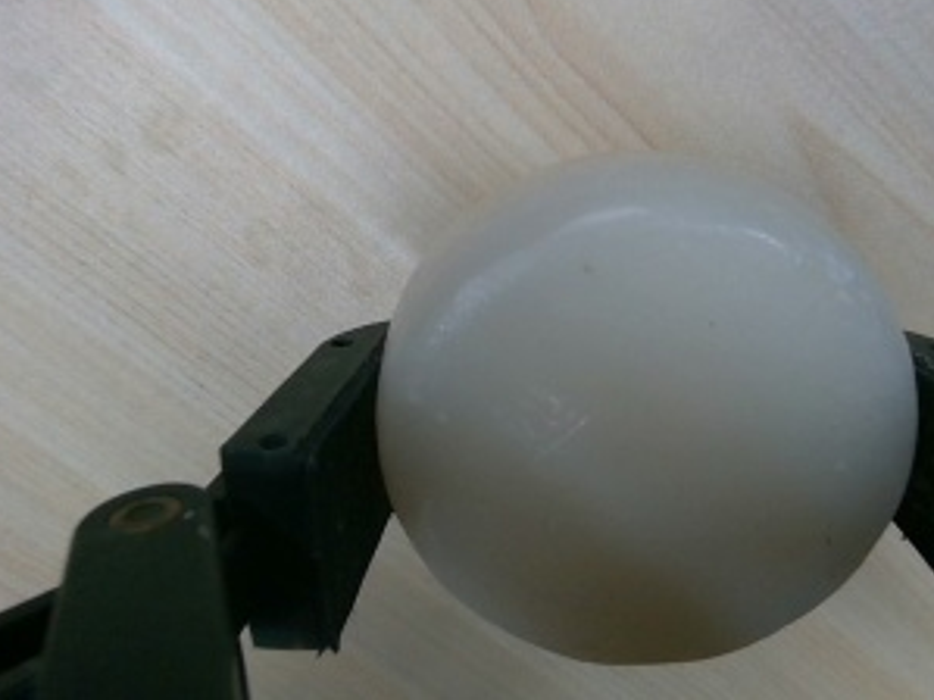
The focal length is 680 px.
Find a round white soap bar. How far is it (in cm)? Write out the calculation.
Position in the image: (648, 395)
Edges: (379, 409), (913, 409)
Apparent span = 913 - 379 = 534 px
Physical span ≈ 6.3 cm
Distance from the camera = focal length × physical span / apparent span = 680 × 6.3 / 534 = 8.0 cm
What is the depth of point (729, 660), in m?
0.16
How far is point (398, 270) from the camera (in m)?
0.13
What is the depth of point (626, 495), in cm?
7.7
